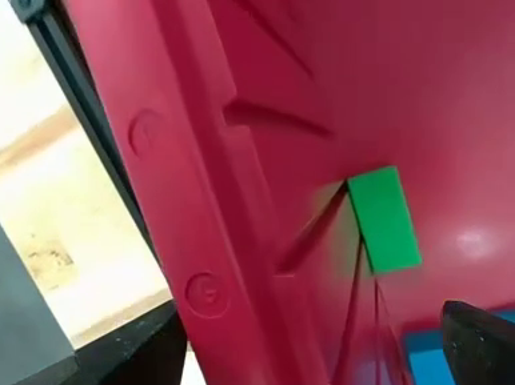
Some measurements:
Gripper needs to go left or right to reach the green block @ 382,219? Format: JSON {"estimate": "right"}
